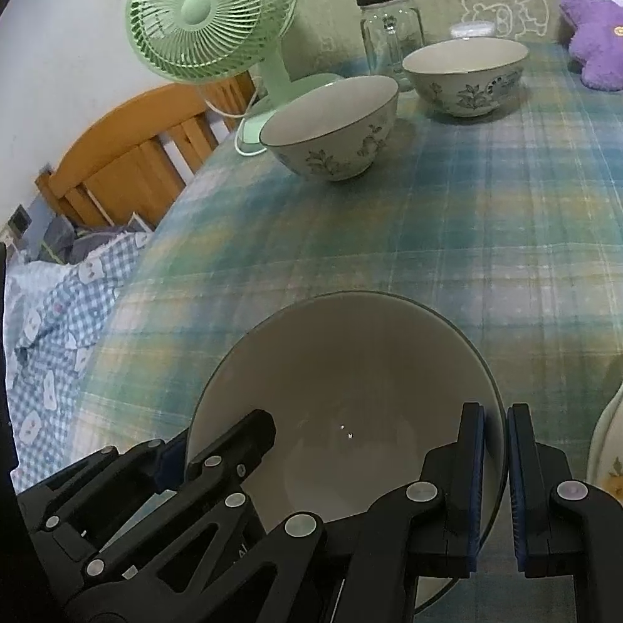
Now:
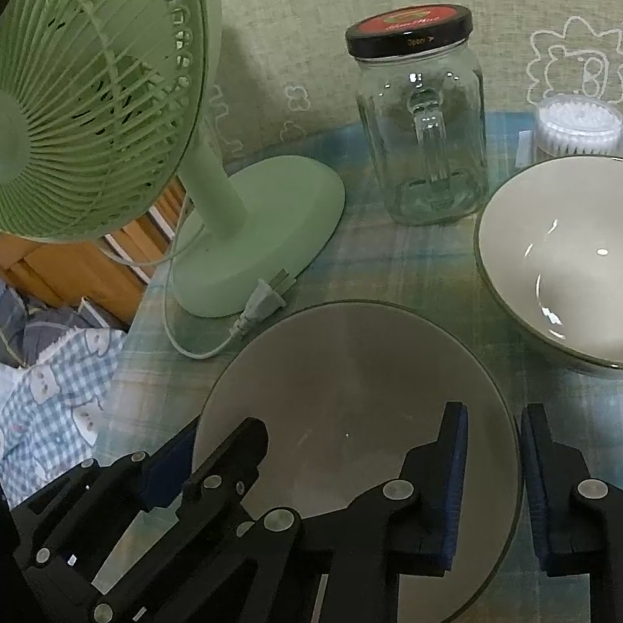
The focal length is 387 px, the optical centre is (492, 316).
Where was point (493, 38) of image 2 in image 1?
[439, 3]
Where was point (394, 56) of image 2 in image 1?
[377, 3]
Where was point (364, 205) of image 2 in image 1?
hidden
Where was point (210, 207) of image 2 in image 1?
[275, 83]
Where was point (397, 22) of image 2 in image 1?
out of view
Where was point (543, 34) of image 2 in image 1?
out of view
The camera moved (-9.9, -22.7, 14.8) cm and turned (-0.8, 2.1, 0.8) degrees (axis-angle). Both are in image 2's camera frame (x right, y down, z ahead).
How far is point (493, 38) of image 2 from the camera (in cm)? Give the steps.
Same point in image 1: (439, 3)
Lens distortion: too large to triangulate
Depth by eye ≈ 26.2 cm
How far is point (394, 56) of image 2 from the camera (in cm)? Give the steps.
Same point in image 1: (377, 3)
Lens distortion: too large to triangulate
Depth by eye ≈ 15.7 cm
